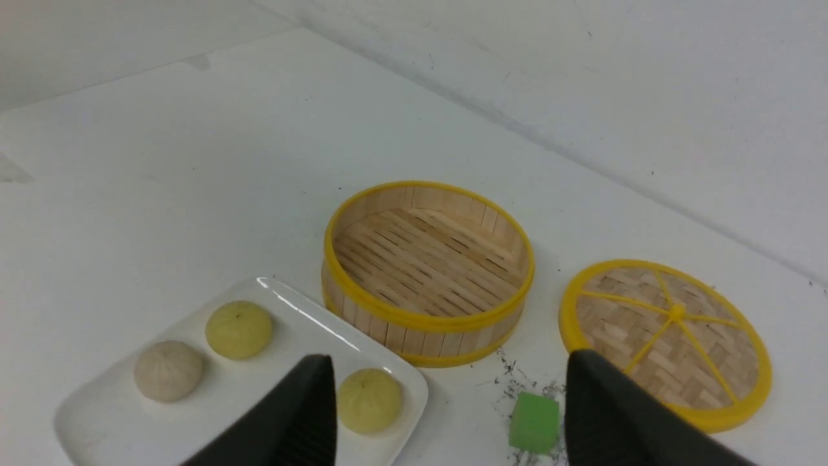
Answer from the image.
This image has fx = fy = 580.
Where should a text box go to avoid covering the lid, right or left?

left

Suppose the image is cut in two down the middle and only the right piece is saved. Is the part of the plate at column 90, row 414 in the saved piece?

no

